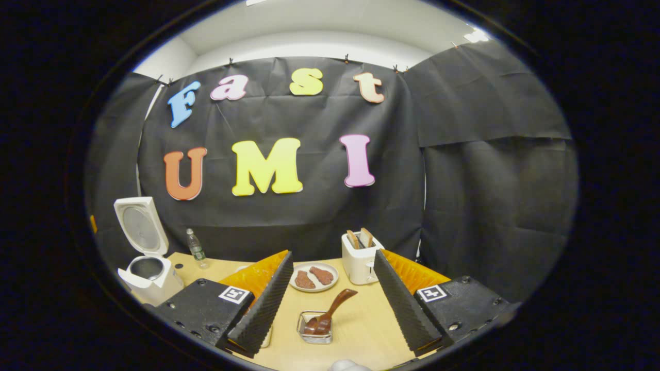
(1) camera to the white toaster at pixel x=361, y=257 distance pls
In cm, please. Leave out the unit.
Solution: 46
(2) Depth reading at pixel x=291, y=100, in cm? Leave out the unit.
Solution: 78
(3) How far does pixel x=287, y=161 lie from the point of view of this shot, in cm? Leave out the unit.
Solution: 78
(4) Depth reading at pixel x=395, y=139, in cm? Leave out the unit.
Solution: 90
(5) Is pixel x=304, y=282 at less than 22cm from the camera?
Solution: No.
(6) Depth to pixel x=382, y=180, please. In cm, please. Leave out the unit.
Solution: 88
